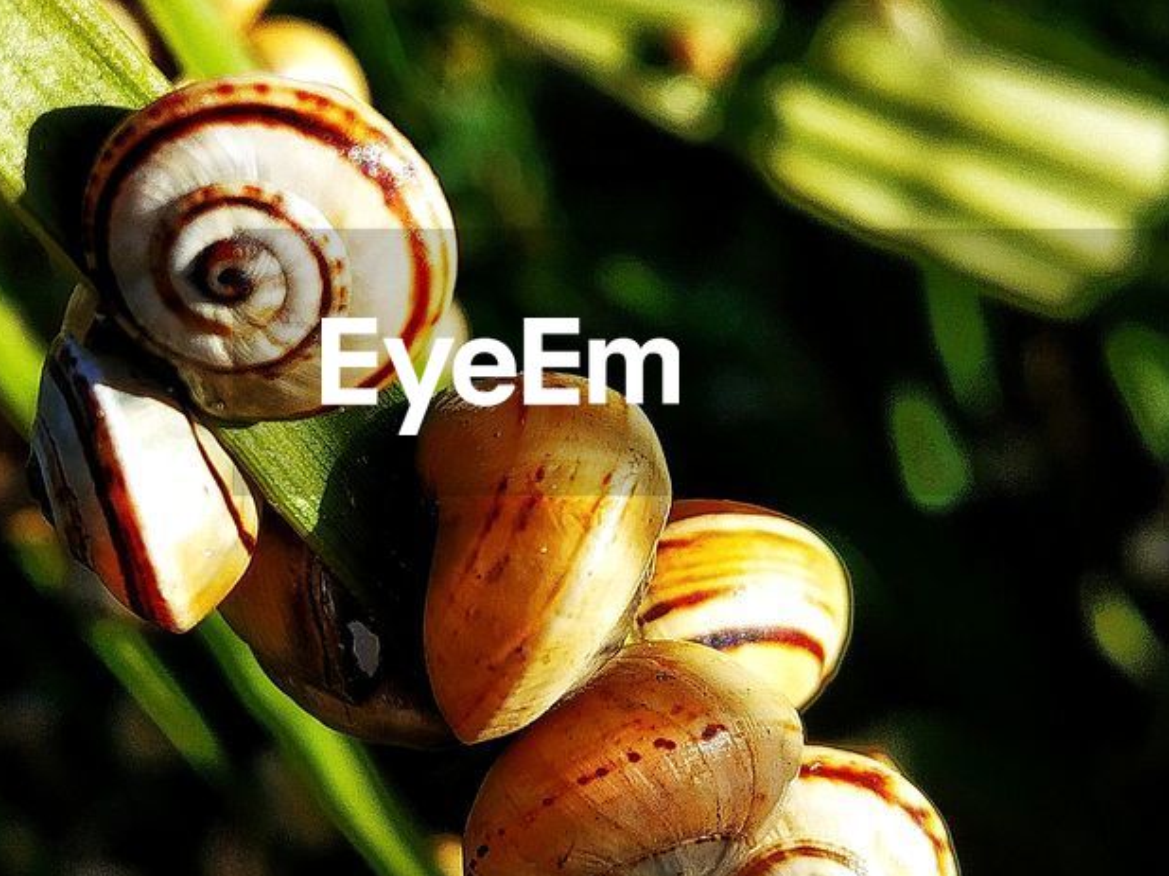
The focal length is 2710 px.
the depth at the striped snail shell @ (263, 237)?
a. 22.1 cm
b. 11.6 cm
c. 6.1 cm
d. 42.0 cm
b
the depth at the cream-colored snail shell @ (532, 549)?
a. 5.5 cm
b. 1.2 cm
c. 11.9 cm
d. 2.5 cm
c
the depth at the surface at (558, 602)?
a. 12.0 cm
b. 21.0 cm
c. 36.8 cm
a
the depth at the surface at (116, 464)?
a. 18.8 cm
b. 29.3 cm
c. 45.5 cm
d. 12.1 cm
d
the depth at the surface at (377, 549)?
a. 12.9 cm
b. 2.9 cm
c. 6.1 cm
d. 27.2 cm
a
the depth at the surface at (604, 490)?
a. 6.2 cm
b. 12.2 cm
b
